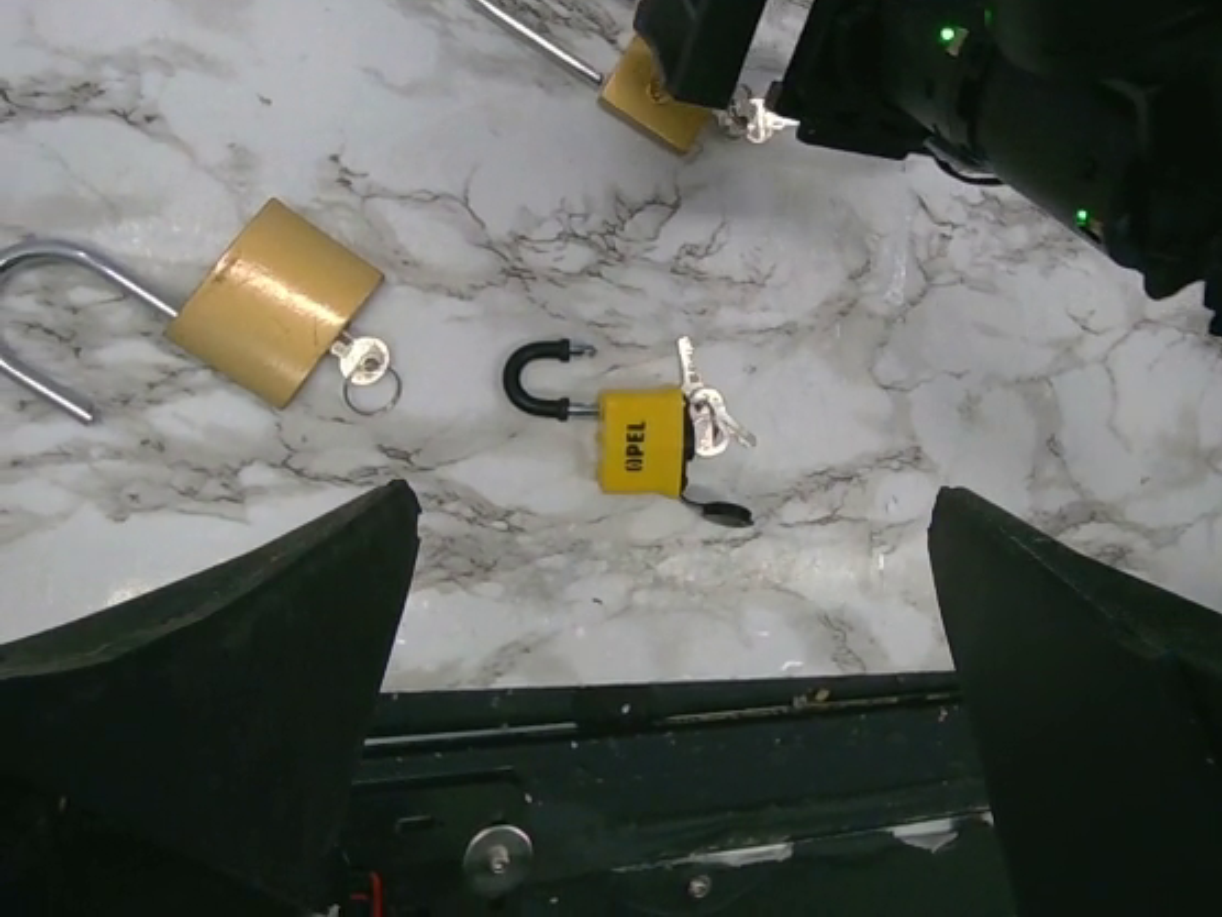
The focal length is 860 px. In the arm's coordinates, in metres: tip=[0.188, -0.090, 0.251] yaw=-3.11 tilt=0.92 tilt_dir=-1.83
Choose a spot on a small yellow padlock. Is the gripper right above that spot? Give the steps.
Small yellow padlock: at (638, 440)
Spot straight below the gripper: (505, 439)
Error right in the image ≈ 0.052 m
Error up in the image ≈ -0.001 m
Image right, in the arm's axes = (cos(yaw), sin(yaw)) = (cos(-3.11), sin(-3.11)) = (-1.000, -0.032)
Image up, in the arm's axes = (-sin(yaw), cos(yaw)) = (0.032, -1.000)
Move = error right × image right + error up × image up = 0.052 × (-1.000, -0.032) + (-0.001) × (0.032, -1.000) = (-0.052, -0.001) m
New position = tip + move = (0.188, -0.090) + (-0.052, -0.001) = (0.136, -0.091) m
Distance to move = √((-0.052)² + (-0.001)²) = 0.052 m
Lined up (within 0.02 m)? 0.052 ≥ 0.02, so no
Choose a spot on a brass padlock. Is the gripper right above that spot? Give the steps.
Brass padlock: at (275, 302)
Spot straight below the gripper: (505, 439)
Error right in the image ≈ -0.088 m
Error up in the image ≈ 0.055 m
Image right, in the arm's axes = (cos(yaw), sin(yaw)) = (cos(-3.11), sin(-3.11)) = (-1.000, -0.032)
Image up, in the arm's axes = (-sin(yaw), cos(yaw)) = (0.032, -1.000)
Move = error right × image right + error up × image up = -0.088 × (-1.000, -0.032) + 0.055 × (0.032, -1.000) = (0.090, -0.052) m
New position = tip + move = (0.188, -0.090) + (0.090, -0.052) = (0.278, -0.142) m
Distance to move = √(0.090² + (-0.052)²) = 0.104 m
Lined up (within 0.02 m)? 0.104 ≥ 0.02, so no
